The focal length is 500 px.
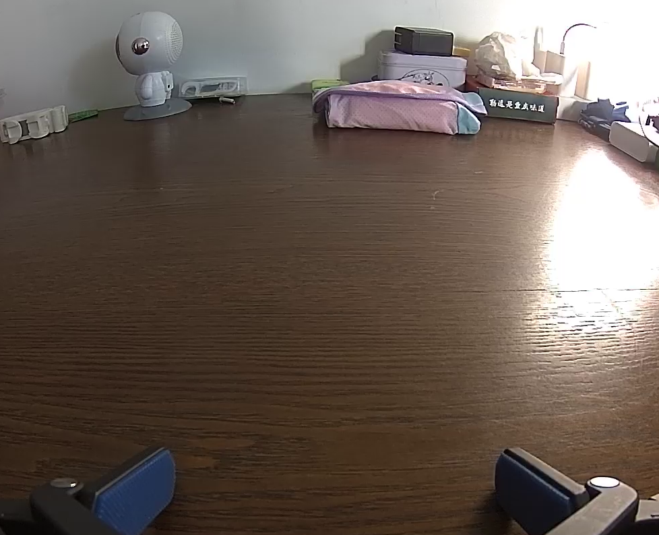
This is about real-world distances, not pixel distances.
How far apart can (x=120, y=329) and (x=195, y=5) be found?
54.5 cm

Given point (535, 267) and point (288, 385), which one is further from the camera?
point (535, 267)

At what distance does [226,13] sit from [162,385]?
1.887 feet

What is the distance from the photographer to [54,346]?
20.8 cm

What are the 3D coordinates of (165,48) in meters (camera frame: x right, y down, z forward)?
(-0.192, -0.263, 0.535)

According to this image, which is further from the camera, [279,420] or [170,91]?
[170,91]

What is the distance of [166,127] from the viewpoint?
528mm

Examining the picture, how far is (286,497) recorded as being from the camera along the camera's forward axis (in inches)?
5.73

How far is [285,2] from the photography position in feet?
1.970

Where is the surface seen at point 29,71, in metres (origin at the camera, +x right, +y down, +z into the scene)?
(-0.445, -0.309, 0.620)

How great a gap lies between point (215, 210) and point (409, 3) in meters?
0.454

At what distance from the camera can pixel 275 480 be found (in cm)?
15.1

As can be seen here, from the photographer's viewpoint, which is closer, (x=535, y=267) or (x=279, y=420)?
(x=279, y=420)

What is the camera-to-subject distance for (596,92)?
59.2cm

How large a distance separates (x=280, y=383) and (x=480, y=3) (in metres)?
0.614

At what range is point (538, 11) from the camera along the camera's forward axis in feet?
1.945

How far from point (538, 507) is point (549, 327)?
12.3cm

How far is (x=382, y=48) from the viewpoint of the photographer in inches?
24.96

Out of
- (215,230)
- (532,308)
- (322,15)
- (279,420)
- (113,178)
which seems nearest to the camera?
(279,420)

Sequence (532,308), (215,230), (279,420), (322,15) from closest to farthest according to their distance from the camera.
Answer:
(279,420)
(532,308)
(215,230)
(322,15)

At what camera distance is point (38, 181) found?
406 mm

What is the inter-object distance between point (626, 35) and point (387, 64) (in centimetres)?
37.8

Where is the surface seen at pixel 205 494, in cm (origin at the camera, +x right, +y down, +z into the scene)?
(-4.0, 7.1, 14.5)
